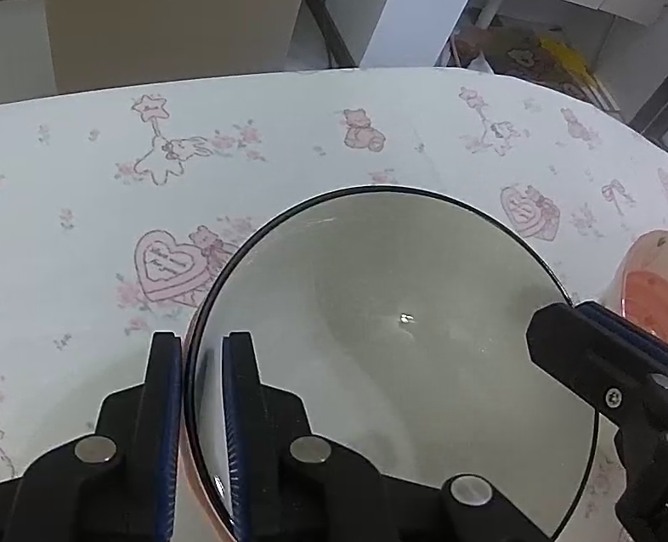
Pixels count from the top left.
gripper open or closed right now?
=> Open, around the rim
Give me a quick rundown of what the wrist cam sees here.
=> A round, glossy off-white dish with a dark rim sits on a white surface printed with pink teddy bears and hearts. Black gripper fingers are at the bottom and right, with the dish's rim between two of them. Part of an orange-pink round item shows at the right edge, and there's some clutter in the background.
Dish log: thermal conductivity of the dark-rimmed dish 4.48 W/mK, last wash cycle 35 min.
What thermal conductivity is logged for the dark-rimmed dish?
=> 4.48 W/mK
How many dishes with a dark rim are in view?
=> There is one.
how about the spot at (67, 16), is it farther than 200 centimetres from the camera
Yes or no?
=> No
